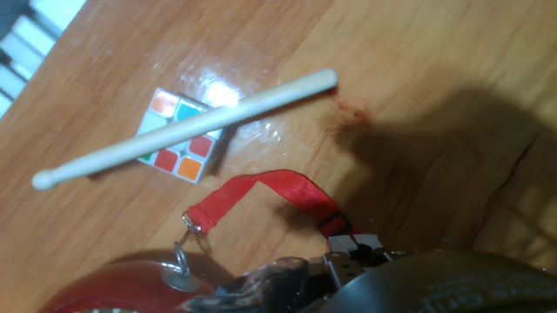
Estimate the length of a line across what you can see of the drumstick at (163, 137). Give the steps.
True size ≈ 22.5 cm
Edge pixels: (32, 184), (336, 76)
Size in the image = √((336 − 32)² + (184 − 76)²) = 323 px
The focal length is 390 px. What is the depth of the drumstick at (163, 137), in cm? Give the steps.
Distance = focal length × true size ÷ size in the image = 390 × 22.5 ÷ 323 = 27.2 cm
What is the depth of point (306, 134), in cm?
34.6
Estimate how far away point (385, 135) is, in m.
0.348
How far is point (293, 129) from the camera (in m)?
0.346
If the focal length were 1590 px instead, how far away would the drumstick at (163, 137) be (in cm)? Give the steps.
Distance = focal length × true size ÷ size in the image = 1590 × 22.5 ÷ 323 = 110.8 cm
